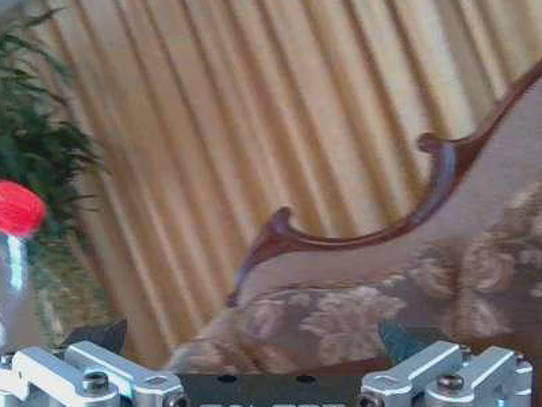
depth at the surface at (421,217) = 179.1 centimetres
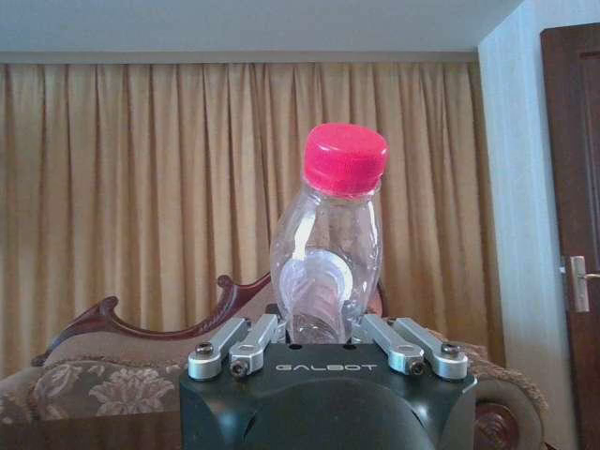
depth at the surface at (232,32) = 200.3 centimetres
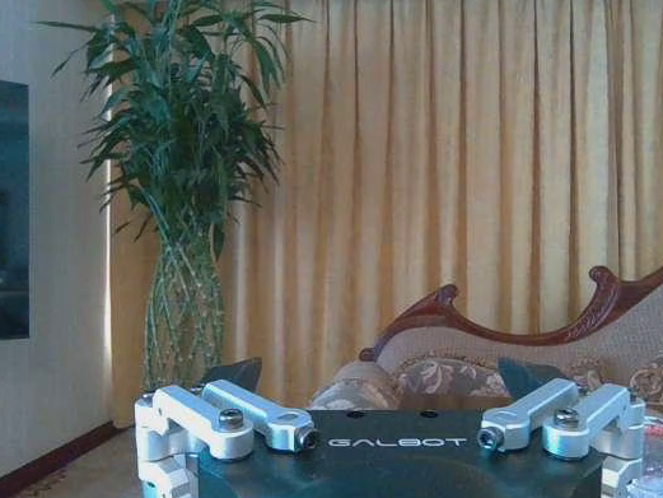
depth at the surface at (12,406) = 214.9 centimetres
